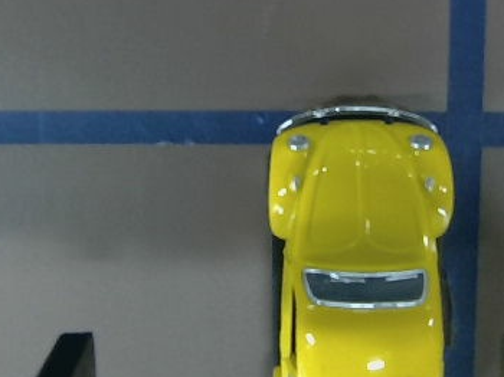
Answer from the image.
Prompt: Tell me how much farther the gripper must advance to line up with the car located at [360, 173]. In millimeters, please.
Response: 13 mm

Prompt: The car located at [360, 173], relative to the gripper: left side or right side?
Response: right

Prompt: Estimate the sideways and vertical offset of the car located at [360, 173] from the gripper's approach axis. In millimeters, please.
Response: right by 17 mm and up by 40 mm

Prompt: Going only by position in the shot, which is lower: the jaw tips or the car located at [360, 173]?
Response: the jaw tips

